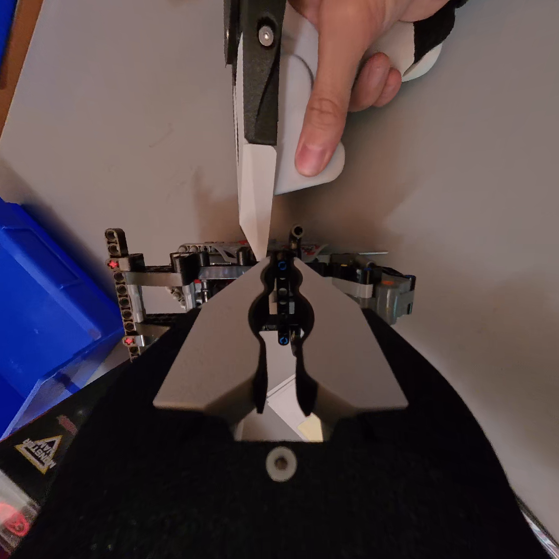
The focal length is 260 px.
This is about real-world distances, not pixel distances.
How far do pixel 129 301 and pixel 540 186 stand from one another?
276 mm

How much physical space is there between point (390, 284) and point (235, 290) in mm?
80

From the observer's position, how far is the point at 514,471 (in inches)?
8.49

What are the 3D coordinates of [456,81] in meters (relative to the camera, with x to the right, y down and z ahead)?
(0.115, -0.128, 0.171)

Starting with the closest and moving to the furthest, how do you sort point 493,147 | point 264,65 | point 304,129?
point 264,65, point 304,129, point 493,147

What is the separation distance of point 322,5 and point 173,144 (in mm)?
170

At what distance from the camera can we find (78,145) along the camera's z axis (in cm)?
26.0

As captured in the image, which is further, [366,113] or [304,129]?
[366,113]

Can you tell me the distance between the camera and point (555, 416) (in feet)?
0.647

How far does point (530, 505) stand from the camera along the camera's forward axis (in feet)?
0.716

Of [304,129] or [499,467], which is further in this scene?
[304,129]

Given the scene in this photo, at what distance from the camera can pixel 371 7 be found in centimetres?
10.1

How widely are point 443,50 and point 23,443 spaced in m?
0.394

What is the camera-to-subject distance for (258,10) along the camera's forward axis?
0.097m

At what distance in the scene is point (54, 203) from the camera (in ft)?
0.937

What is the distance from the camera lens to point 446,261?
0.195 m

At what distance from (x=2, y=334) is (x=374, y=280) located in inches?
19.65

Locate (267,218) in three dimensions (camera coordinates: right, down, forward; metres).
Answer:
(-0.007, -0.033, 0.142)

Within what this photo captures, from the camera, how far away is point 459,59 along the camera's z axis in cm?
16.8

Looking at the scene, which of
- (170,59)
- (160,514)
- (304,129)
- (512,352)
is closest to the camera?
(160,514)

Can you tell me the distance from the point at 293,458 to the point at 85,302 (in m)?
0.278

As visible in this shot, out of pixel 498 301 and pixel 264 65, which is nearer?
pixel 264 65

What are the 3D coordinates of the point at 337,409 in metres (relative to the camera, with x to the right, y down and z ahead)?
(0.015, 0.034, 0.065)
